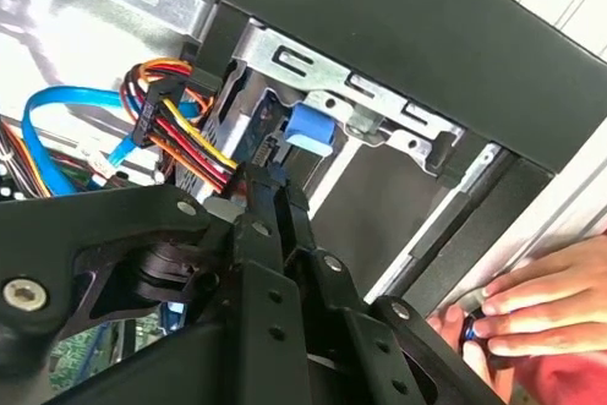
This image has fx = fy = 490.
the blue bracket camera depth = 16.7 cm
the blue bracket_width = 1.7 cm
